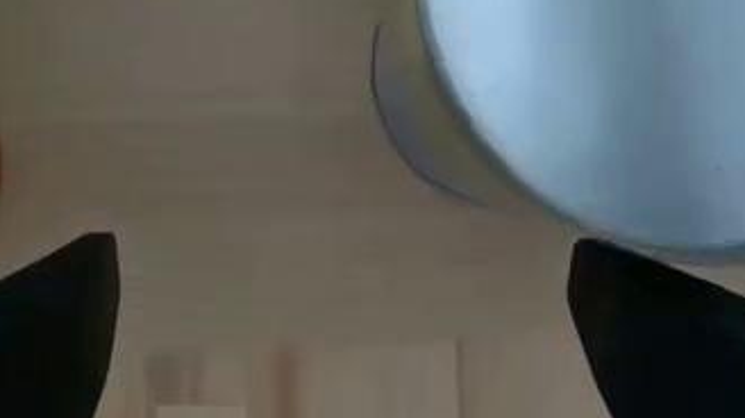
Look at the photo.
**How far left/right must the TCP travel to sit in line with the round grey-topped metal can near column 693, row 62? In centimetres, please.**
right: 3.7

